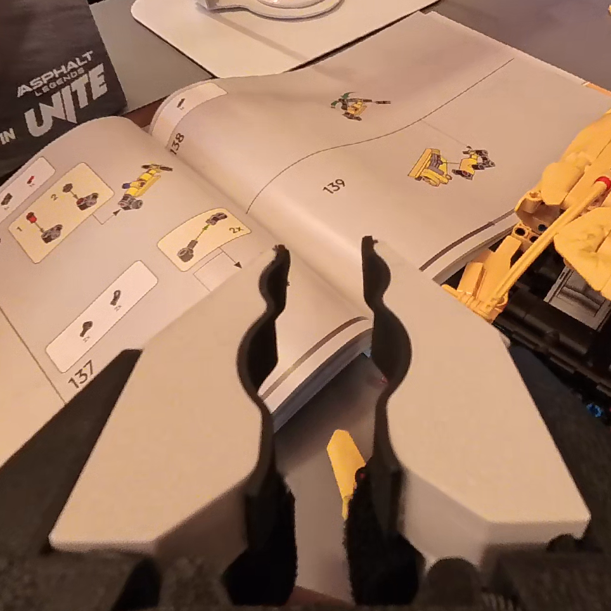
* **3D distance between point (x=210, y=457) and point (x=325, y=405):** 142 mm
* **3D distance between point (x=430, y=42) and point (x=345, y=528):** 347 mm
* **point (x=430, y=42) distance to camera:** 375 mm
